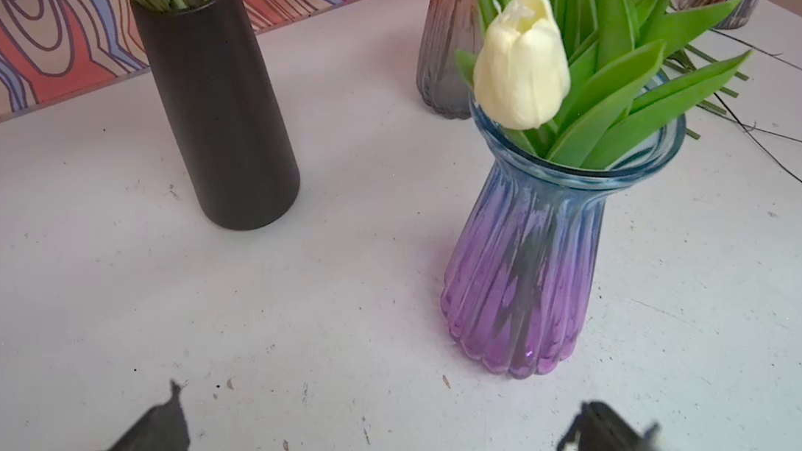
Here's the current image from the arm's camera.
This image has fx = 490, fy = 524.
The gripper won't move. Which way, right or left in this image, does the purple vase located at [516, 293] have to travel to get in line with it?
left
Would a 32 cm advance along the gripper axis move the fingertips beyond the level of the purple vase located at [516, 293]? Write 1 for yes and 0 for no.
1
